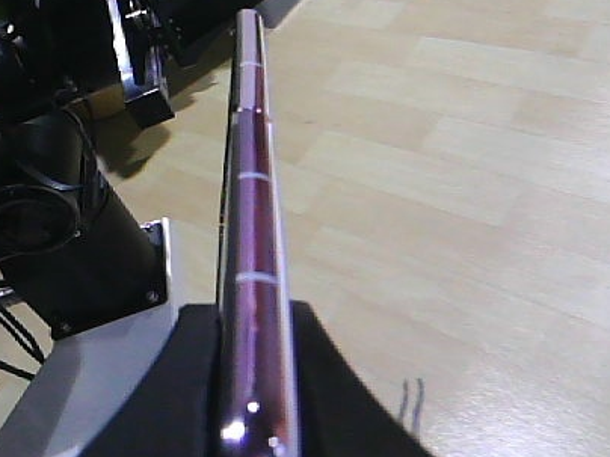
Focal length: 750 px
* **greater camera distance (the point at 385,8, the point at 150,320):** The point at 385,8.
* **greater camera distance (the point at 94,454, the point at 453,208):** The point at 453,208.
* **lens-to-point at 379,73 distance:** 187 centimeters.
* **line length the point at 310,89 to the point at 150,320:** 141 centimeters.
